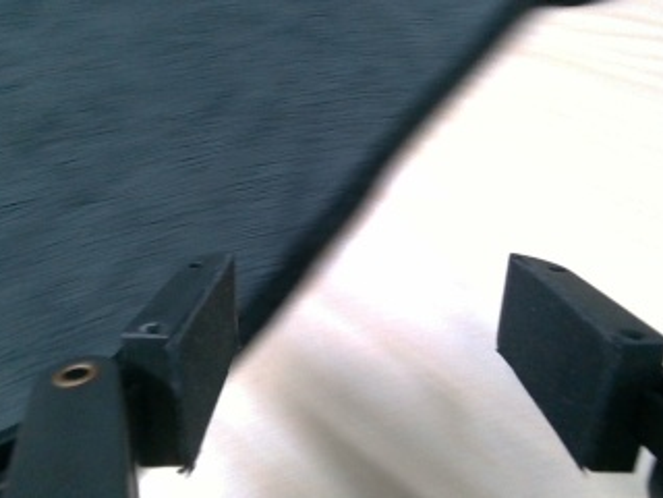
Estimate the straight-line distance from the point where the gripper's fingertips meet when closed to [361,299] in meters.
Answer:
0.030

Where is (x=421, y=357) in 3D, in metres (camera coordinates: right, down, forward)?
(0.026, 0.031, 0.131)

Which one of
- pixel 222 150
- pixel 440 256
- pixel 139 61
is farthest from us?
pixel 139 61

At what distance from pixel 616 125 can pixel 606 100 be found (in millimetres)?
13

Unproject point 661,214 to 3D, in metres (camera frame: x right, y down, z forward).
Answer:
(0.111, -0.011, 0.151)

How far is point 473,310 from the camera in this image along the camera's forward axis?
13.7cm

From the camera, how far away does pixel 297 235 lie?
0.504 ft

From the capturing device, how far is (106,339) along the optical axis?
0.437ft

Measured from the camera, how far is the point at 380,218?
0.155 m

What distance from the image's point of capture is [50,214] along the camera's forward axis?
161 mm

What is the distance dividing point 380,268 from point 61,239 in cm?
11.1

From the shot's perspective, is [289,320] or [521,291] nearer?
[521,291]

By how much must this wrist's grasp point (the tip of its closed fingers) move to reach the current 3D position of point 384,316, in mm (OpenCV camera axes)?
(9, 14, 25)

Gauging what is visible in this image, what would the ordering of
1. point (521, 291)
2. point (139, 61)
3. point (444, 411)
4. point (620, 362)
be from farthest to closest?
point (139, 61), point (444, 411), point (521, 291), point (620, 362)

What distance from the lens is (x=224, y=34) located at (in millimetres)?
208

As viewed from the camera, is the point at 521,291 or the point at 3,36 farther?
the point at 3,36

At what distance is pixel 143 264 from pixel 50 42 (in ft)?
0.465

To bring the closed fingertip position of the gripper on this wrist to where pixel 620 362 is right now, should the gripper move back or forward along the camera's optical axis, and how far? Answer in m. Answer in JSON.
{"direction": "back", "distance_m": 0.048}

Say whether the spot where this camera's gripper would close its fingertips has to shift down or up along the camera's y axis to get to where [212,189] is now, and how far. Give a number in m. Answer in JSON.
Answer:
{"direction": "up", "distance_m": 0.028}

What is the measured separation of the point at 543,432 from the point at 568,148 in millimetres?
103

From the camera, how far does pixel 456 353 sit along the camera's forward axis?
0.131 meters

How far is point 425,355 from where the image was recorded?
0.131 meters

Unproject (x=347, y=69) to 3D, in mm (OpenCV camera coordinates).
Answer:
(7, -77, 193)

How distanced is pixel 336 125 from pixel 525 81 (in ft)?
0.264

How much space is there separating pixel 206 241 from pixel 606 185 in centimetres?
14.0

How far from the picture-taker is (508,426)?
12.0 cm

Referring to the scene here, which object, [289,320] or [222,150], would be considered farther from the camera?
[222,150]
